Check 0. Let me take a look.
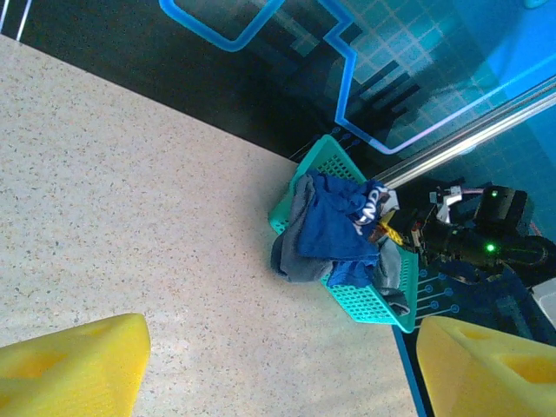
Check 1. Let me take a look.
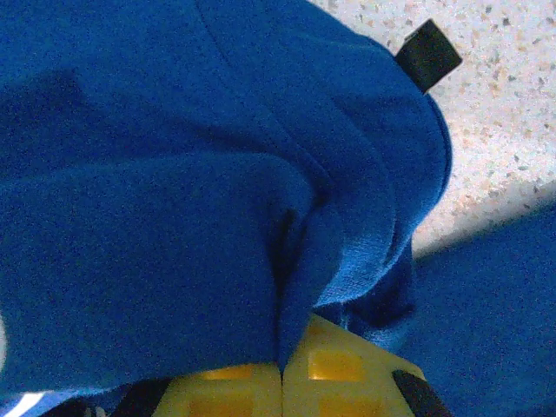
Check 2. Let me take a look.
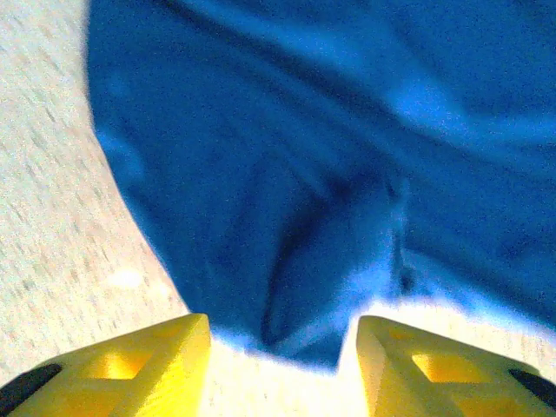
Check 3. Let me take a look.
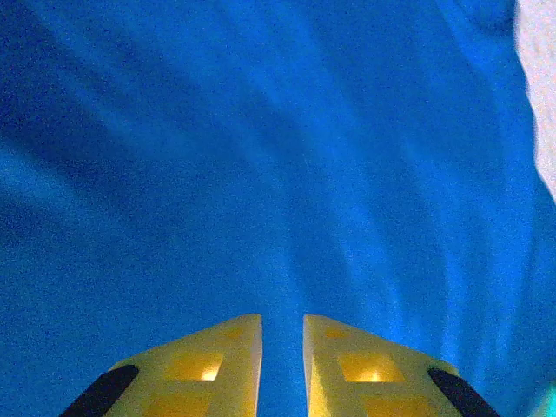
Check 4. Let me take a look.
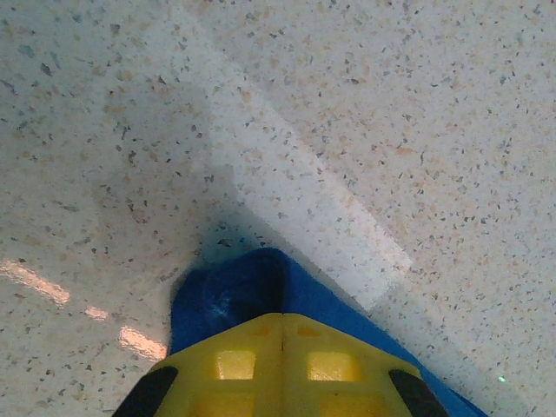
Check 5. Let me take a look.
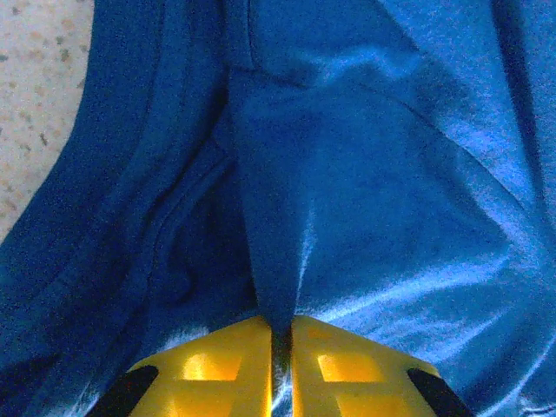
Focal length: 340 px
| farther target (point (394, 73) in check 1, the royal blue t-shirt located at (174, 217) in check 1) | Point (394, 73) in check 1. |
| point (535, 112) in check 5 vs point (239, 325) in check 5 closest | Point (239, 325) in check 5. |
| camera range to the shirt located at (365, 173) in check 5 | 104 mm. |
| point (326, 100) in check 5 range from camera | 96 mm. |
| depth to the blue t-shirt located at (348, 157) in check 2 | 177 mm. |
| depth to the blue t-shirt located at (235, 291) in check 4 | 130 mm. |
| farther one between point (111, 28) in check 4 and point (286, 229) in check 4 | Point (286, 229) in check 4. |
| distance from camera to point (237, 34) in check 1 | 119 mm. |
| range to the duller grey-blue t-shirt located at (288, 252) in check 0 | 521 mm. |
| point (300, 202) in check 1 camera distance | 101 mm. |
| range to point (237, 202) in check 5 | 101 mm. |
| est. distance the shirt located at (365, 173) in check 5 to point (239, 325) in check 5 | 58 mm. |
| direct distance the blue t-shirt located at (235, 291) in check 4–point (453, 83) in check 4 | 130 mm. |
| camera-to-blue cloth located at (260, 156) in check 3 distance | 154 mm. |
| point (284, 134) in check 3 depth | 156 mm. |
